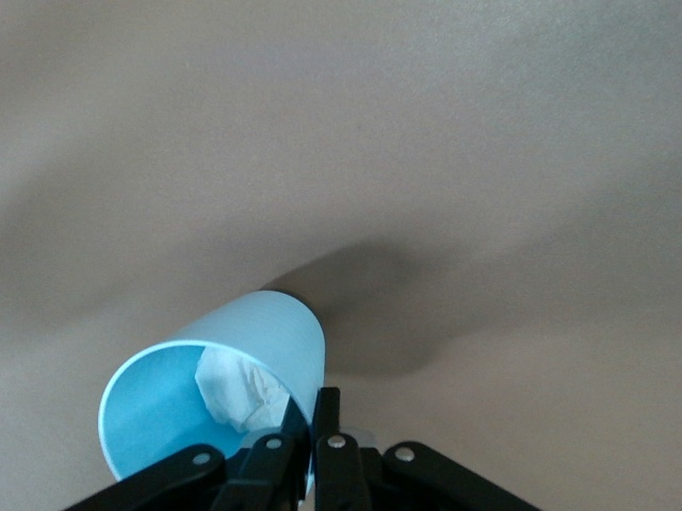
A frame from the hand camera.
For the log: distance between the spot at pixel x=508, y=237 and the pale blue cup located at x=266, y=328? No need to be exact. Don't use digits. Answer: twelve centimetres
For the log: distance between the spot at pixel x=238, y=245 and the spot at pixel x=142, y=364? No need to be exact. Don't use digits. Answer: eight centimetres
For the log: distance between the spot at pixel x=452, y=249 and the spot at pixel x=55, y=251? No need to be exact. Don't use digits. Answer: twenty-two centimetres
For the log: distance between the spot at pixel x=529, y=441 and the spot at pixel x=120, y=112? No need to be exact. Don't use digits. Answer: twenty-seven centimetres
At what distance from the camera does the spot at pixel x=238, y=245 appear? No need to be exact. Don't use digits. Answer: twenty-one centimetres
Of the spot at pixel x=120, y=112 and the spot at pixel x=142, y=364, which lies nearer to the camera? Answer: the spot at pixel x=142, y=364
